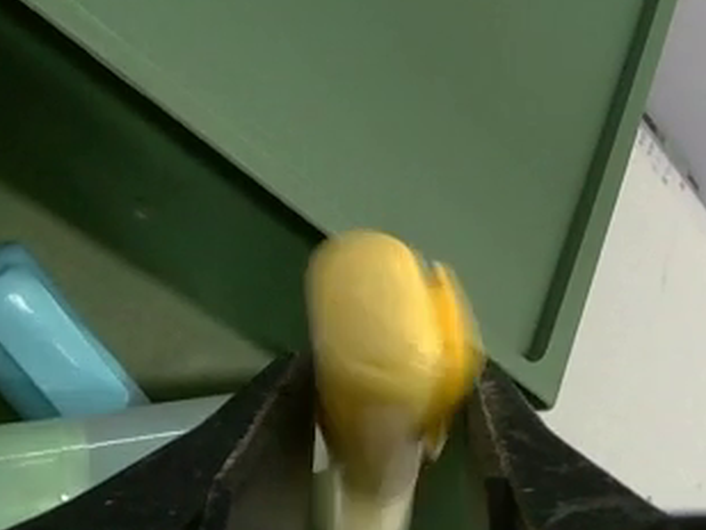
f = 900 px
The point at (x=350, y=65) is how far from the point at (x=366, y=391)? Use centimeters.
8.9 centimeters
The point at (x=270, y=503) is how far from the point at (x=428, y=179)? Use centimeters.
11.1 centimeters
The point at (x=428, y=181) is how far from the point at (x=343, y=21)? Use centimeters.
3.9 centimeters
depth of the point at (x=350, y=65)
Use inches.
7.3 inches
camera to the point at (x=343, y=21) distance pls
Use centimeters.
18.5 centimeters
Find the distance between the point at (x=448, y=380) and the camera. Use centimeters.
12.2 centimeters
